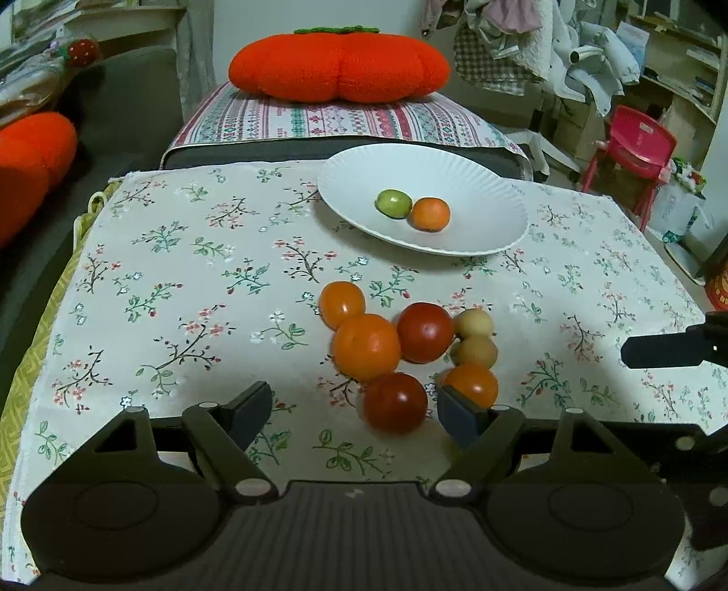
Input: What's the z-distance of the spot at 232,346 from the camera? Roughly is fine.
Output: 9 inches
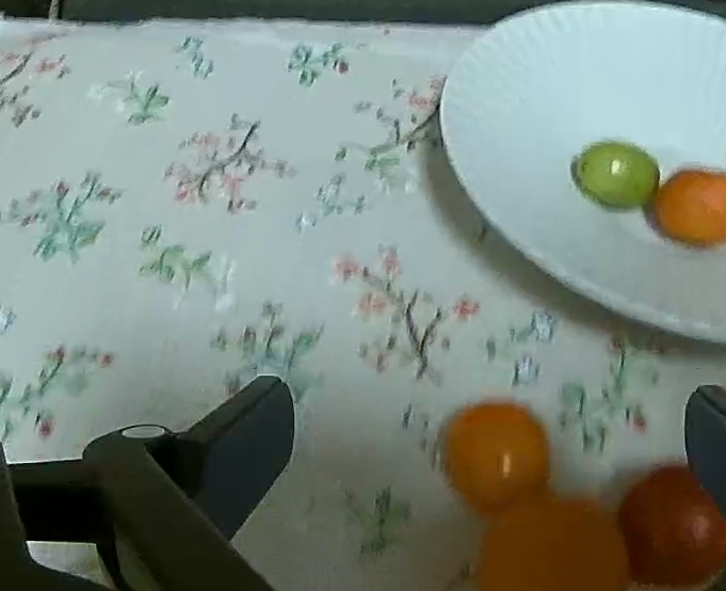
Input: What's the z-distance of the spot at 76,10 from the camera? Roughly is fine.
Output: 16 inches
